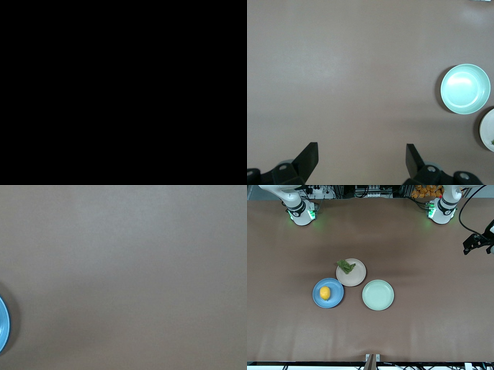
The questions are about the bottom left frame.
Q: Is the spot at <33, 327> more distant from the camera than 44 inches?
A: no
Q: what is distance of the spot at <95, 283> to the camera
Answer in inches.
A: 23.8 inches
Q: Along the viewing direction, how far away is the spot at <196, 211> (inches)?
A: 24.1 inches
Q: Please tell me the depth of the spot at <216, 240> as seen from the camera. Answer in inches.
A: 24.6 inches
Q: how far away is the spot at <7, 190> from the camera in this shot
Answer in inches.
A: 22.2 inches
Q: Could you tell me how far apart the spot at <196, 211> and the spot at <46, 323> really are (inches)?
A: 15.9 inches
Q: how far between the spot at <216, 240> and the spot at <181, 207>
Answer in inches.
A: 4.1 inches
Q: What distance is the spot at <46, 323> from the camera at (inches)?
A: 23.6 inches
